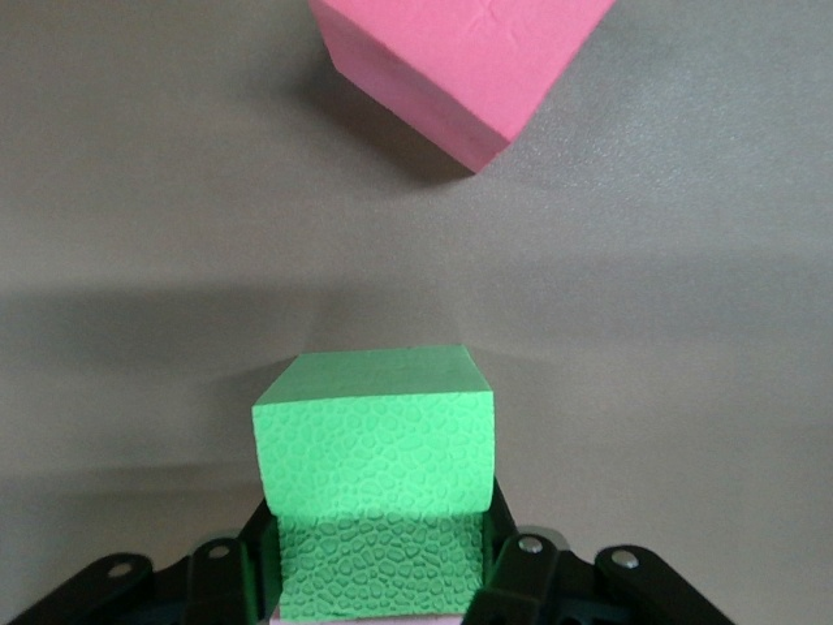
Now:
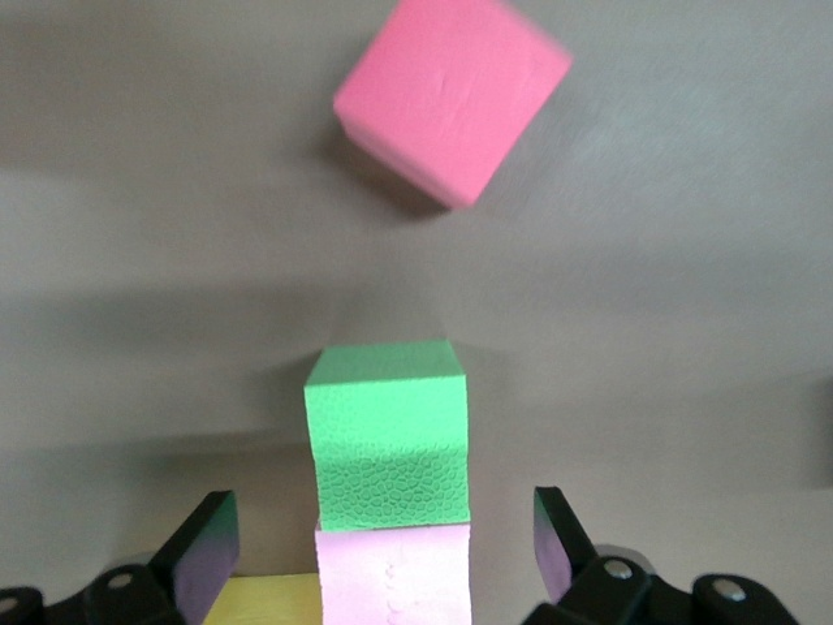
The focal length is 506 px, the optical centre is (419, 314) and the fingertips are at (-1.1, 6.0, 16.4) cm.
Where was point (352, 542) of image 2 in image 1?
out of view
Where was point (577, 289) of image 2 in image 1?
[637, 286]
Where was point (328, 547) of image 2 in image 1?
out of view
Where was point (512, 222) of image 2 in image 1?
[554, 192]
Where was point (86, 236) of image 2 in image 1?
out of view
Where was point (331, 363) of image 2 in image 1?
[301, 374]
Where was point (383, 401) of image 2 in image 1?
[370, 431]
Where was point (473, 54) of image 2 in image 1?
out of view
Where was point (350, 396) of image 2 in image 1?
[321, 419]
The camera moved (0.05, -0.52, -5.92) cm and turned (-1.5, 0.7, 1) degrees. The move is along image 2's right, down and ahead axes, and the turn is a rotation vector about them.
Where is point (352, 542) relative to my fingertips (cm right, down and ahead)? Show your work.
Same point in image 1: out of view, so can't triangulate
Depth by eye ≈ 19.6 cm
Right of the camera = (x - centre x) · depth / focal length = (352 - 419) · 19.6 / 506 = -2.6 cm
Down from the camera = (y - centre y) · depth / focal length = (542 - 314) · 19.6 / 506 = 8.8 cm
Offset = (right, down, depth) - fingertips = (-2.6, 8.8, 19.6) - (-1.1, 6.0, 16.4) = (-1.5, 2.8, 3.2) cm
Between the fingers? no
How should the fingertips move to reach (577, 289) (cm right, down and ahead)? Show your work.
Same point in image 1: (637, 286)
Lens distortion: small
Without the rotation = (637, 286) rotated by (1.5, -0.7, -1) degrees = (629, 269)
Parallax in x = 629 - 577 = 52 px
Pixels from centre = 629 - 419 = 210 px
Depth = (focal length · move right - pixels from centre · move ahead) / parallax = (506 · 0.05 - 210 · (-5.92)) / 52 = (25.3 - (-1243.2)) / 52 = 1268.5 / 52 = 24.4 cm
Right of the camera = (x - centre x) · depth / focal length = (577 - 419) · 24.4 / 506 = 7.6 cm
Down from the camera = (y - centre y) · depth / focal length = (289 - 314) · 24.4 / 506 = -1.2 cm
Offset = (right, down, depth) - fingertips = (7.6, -1.2, 24.4) - (-1.1, 6.0, 16.4) = (8.7, -7.2, 8.0) cm
Between the fingers? no
